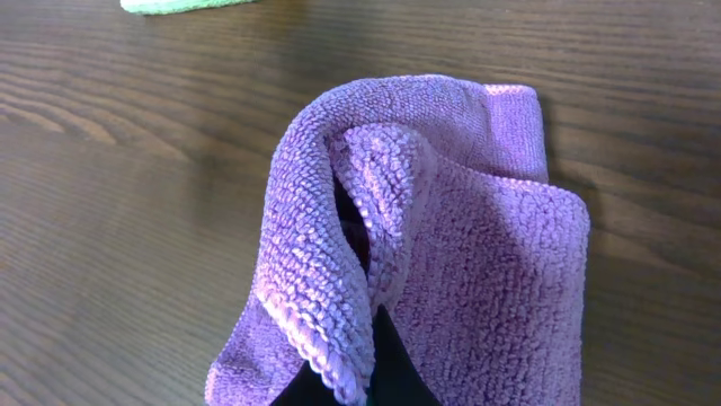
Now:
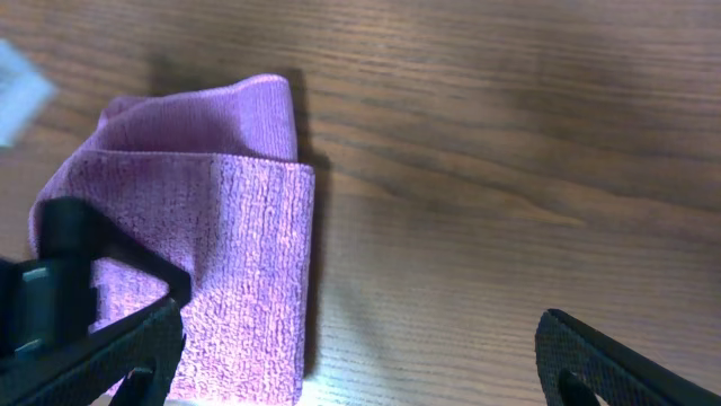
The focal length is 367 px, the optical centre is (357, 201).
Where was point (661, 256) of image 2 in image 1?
out of view
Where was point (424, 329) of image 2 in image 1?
out of view
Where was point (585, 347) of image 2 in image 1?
on the gripper
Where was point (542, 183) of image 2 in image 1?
out of view
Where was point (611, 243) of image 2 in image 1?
out of view
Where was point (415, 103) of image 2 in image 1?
[694, 138]
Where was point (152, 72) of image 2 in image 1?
hidden
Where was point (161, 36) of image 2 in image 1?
[360, 59]
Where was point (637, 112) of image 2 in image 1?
out of view
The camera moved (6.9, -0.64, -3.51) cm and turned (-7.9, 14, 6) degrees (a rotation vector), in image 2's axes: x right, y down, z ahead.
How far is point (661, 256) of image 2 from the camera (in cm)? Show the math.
Match in image 1: out of view, so can't triangulate
Depth ≈ 20.0 cm
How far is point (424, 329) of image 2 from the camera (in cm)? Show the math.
Match in image 1: out of view, so can't triangulate
Depth ≈ 20.2 cm
